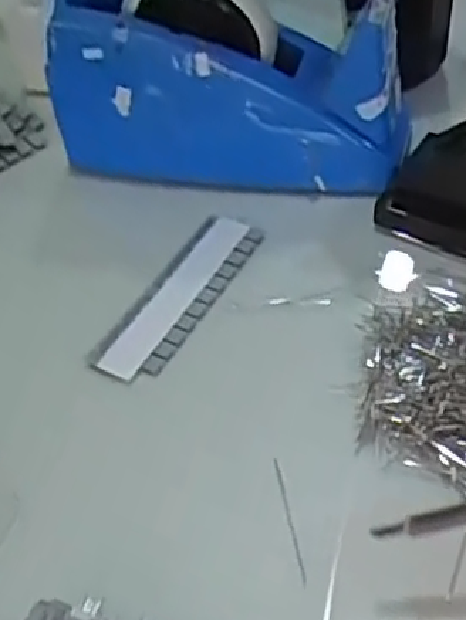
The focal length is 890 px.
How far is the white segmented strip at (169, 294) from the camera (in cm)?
49.4
